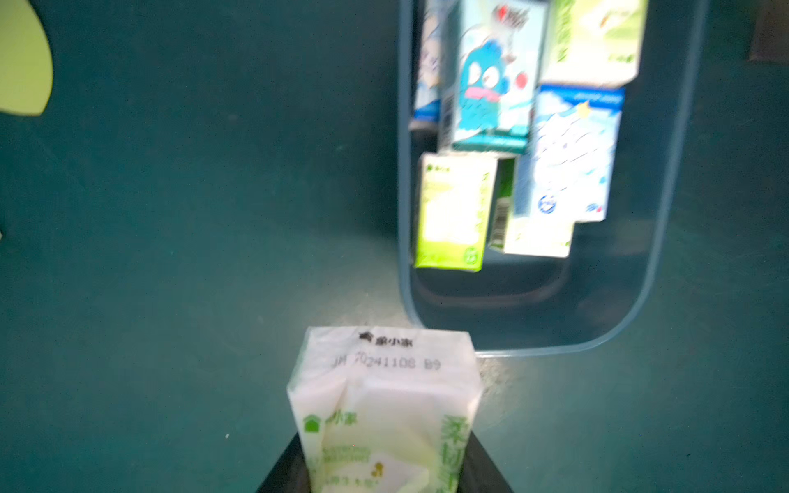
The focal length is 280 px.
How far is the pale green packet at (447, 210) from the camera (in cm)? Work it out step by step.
Real size ~ 5.2 cm
Edges: (418, 208), (489, 213)
Size in the image = sqrt((489 - 418)**2 + (213 - 208)**2) = 71 px
Distance from the camera = focal length * real size / size in the image = 280 * 5.2 / 71 = 20.5 cm
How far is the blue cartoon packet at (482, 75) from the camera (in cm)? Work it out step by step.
Real size ~ 5.6 cm
Edges: (440, 73), (536, 78)
Size in the image = sqrt((536 - 440)**2 + (78 - 73)**2) = 96 px
Distance from the camera = focal length * real size / size in the image = 280 * 5.6 / 96 = 16.3 cm
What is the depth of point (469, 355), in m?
0.068
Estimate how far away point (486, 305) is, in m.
0.239
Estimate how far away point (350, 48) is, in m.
0.194
